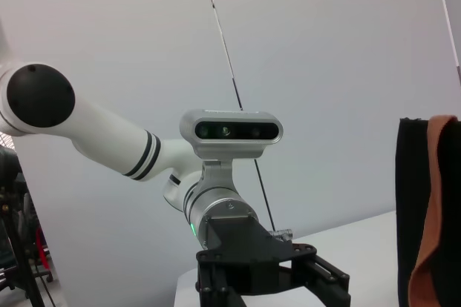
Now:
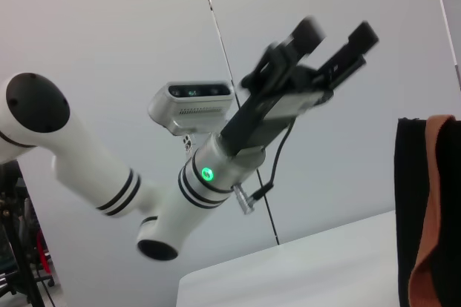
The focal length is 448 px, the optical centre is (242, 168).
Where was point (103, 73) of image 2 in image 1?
[104, 69]
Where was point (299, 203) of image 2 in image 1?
[299, 202]
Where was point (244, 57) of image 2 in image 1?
[246, 55]
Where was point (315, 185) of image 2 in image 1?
[315, 184]
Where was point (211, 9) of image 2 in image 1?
[214, 6]
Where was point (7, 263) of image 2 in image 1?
[6, 258]
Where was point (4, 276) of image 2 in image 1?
[2, 271]
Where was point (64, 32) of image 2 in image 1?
[66, 28]
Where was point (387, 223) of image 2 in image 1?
[388, 224]
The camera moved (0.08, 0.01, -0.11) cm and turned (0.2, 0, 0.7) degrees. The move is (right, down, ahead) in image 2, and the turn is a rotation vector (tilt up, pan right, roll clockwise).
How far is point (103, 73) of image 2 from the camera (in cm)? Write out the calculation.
Same point in image 1: (104, 69)
Lens distortion: small
With the camera's turn undone = (104, 69) rotated by (-0.2, 0, -0.7) degrees = (103, 72)
Parallax in y = 72 - 73 = -1 px, too small to triangulate
Estimated depth ≈ 79.7 cm
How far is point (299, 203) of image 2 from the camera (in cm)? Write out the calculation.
Same point in image 1: (299, 202)
Lens distortion: small
With the camera's turn undone = (299, 202) rotated by (-0.2, 0, -0.7) degrees = (299, 203)
Parallax in x = 299 - 299 = 0 px, too small to triangulate
Estimated depth ≈ 85.4 cm
